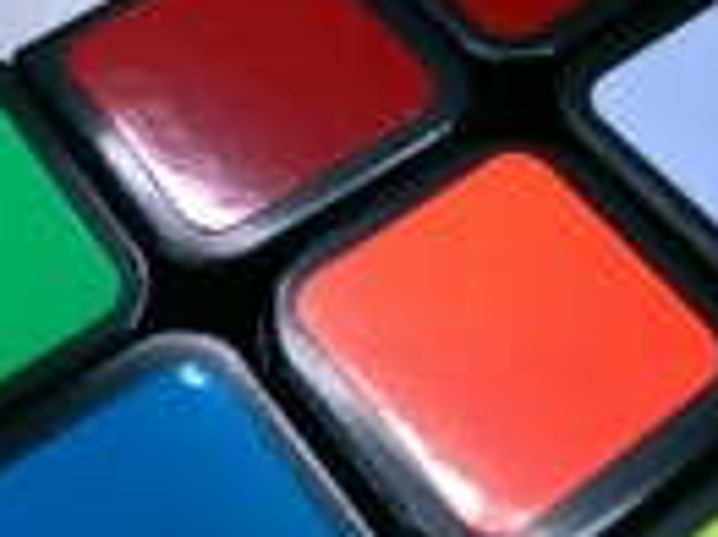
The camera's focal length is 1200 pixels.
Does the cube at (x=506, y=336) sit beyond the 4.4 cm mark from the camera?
yes
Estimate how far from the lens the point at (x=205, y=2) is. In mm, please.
Looks like 82 mm.
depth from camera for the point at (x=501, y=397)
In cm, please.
I'd say 6.8 cm.
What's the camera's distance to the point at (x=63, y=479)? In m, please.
Approximately 0.066 m.
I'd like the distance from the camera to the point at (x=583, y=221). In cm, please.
It's about 7.4 cm away.
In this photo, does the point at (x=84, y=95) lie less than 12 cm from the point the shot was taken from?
yes
